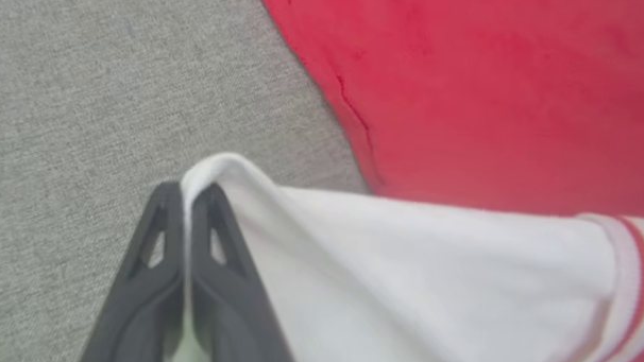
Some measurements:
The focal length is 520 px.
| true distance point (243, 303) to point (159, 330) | 1.2cm |
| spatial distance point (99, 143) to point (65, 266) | 4.4cm |
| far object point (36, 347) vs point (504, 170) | Point (504, 170) |
